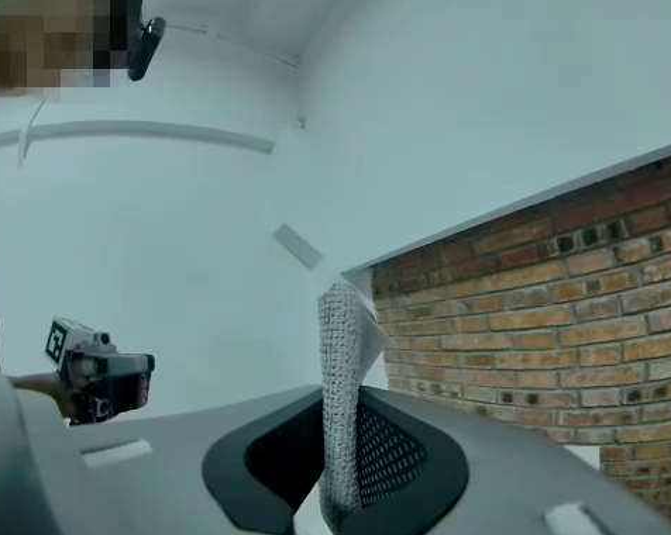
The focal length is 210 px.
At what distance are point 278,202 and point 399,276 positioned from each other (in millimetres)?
610

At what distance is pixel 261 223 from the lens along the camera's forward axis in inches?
36.33

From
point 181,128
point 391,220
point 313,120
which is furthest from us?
point 313,120

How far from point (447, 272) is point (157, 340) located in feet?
3.330

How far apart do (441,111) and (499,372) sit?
780mm

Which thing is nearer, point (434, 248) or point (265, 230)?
point (434, 248)

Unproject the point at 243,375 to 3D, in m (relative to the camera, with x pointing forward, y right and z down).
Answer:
(0.708, -0.353, 0.401)

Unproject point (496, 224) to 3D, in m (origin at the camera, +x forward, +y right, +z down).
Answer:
(0.518, 0.463, -0.132)

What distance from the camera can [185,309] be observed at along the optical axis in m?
0.667

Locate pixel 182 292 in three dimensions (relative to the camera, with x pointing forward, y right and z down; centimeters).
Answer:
(67.7, -55.5, 8.1)

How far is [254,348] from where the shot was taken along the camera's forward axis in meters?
0.762

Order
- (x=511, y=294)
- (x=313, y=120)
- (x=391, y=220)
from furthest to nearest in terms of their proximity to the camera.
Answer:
1. (x=313, y=120)
2. (x=391, y=220)
3. (x=511, y=294)

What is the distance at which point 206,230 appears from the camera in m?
0.783

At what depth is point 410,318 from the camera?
0.772 m

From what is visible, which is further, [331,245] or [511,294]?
[331,245]

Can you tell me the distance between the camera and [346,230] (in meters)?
0.856

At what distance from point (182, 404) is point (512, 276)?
1.124 meters

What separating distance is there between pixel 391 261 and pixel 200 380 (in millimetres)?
861

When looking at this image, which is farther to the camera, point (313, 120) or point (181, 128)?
point (313, 120)

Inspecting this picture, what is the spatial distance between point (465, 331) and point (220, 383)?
869 millimetres

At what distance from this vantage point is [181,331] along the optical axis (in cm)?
63.8

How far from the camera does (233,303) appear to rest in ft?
2.520

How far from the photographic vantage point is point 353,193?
813mm
